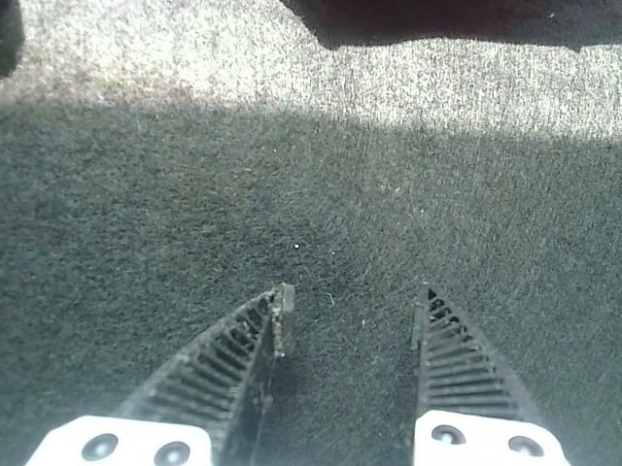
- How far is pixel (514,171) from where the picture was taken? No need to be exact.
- 17 centimeters.
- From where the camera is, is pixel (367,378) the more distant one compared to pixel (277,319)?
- Yes.
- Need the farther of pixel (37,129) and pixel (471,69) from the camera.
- Pixel (471,69).
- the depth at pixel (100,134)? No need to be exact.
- 14 centimeters.
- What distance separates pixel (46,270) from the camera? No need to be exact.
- 14 centimeters.
